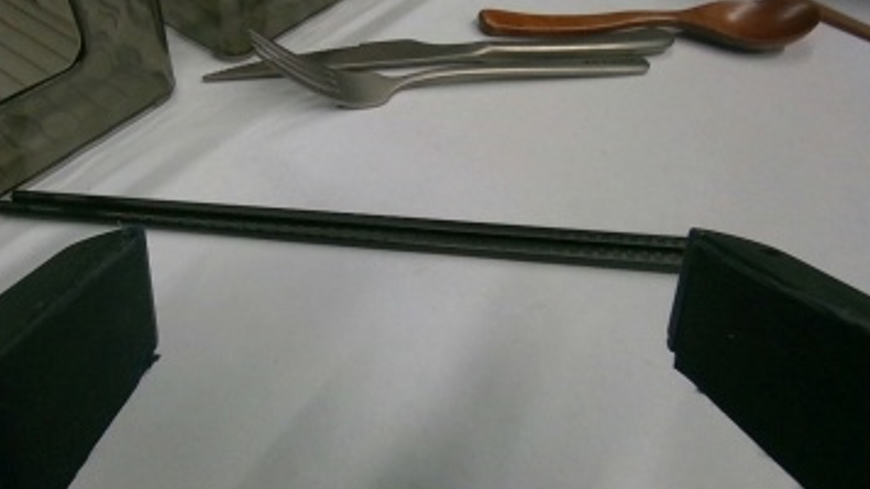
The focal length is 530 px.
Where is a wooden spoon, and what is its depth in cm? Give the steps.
Pixel: (758, 25)
Edge pixels: (480, 25), (815, 25)
Size in the image = 815 - 480 = 335 px
True size ≈ 17.4 cm
Depth = focal length * true size / size in the image = 530 * 17.4 / 335 = 27.5 cm
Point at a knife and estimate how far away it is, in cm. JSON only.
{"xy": [402, 52], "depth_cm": 24.1}
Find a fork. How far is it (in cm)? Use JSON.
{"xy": [358, 89], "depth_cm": 22.1}
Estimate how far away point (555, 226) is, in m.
0.188
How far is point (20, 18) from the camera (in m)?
0.229
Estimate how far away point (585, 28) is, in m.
0.265
